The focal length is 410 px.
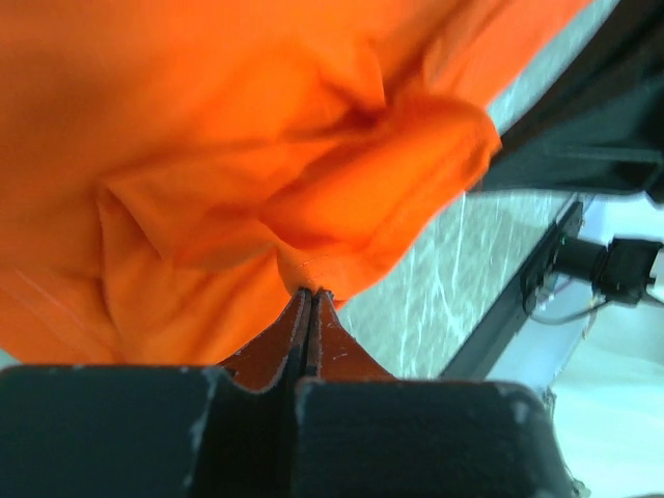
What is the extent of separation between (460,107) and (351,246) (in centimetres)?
7.9

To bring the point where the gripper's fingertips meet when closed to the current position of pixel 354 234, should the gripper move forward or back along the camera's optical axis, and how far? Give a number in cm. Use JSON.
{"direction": "forward", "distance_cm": 3.2}

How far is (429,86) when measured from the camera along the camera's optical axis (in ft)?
0.90

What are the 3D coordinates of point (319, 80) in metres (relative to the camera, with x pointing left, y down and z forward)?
(0.006, -0.090, 0.214)

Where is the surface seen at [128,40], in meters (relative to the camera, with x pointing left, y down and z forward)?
(0.074, -0.077, 0.148)

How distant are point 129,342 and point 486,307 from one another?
437mm

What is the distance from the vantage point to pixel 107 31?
14.2cm

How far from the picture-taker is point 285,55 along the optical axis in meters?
0.20

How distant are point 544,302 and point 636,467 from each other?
0.98 metres

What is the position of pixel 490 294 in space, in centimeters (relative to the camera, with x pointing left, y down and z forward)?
(-19.9, 5.3, 50.4)

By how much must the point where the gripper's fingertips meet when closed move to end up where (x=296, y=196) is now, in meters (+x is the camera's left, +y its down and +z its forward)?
(0.010, -0.043, 0.038)

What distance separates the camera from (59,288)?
0.514ft

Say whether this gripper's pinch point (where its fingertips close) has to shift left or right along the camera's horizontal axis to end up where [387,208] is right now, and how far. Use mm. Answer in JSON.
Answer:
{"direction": "right", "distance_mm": 31}

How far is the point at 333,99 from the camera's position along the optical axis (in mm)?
223

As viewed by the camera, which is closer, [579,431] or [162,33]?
[162,33]

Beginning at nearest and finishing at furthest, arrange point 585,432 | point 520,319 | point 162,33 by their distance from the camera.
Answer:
1. point 162,33
2. point 520,319
3. point 585,432

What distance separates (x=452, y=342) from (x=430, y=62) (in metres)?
0.31

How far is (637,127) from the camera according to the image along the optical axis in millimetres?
163

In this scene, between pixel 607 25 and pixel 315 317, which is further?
pixel 607 25

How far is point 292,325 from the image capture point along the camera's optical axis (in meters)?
0.11

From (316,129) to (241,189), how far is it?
5.9cm

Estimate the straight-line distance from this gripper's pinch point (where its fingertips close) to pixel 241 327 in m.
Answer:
0.08

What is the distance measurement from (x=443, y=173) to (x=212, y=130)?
10.6cm

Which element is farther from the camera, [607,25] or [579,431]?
[579,431]

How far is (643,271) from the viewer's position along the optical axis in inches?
19.96

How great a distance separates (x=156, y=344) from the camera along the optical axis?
181 mm

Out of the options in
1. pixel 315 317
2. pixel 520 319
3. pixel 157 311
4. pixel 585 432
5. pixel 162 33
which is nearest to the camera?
pixel 315 317
